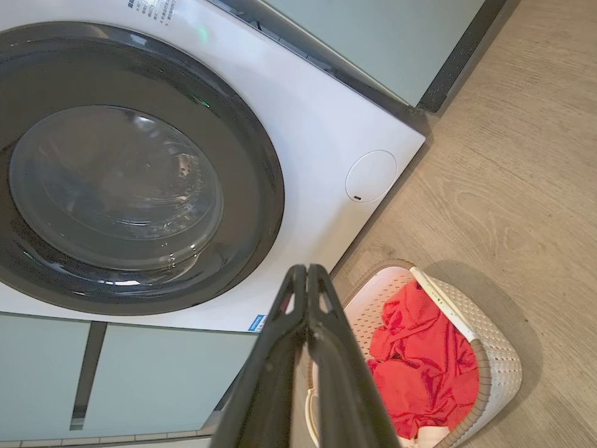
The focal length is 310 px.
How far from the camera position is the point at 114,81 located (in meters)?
0.367

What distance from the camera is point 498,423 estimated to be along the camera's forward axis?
39.8 cm

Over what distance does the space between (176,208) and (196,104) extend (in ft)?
0.688

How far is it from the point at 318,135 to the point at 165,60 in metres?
0.252

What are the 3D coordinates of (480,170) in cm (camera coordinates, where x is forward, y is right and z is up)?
(51.4, 30.9, 9.1)

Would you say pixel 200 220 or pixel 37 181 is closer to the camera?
pixel 37 181

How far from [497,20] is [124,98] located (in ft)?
2.098

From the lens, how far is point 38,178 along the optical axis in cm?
44.3

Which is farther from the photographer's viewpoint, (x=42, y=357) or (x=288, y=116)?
(x=42, y=357)

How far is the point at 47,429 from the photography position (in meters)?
0.815

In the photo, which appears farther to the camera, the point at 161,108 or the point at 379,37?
the point at 379,37

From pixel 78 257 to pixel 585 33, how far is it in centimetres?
87.5

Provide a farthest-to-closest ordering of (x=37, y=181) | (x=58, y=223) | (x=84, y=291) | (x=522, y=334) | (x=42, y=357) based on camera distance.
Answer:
(x=42, y=357) → (x=84, y=291) → (x=58, y=223) → (x=37, y=181) → (x=522, y=334)

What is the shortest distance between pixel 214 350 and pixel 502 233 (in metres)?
0.715

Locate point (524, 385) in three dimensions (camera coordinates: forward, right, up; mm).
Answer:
(384, 292, -209)

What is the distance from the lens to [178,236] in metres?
0.579

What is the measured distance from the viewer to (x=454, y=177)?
55.2 centimetres

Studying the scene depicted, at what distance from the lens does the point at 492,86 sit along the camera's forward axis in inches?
20.90

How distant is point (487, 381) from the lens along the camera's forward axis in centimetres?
29.3

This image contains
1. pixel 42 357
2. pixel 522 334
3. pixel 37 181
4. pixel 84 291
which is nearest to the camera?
pixel 522 334

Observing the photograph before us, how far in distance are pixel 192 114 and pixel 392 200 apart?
43.8 cm

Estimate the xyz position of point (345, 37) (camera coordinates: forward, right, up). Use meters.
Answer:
(0.456, 0.070, 0.280)

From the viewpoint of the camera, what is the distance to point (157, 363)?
0.774m
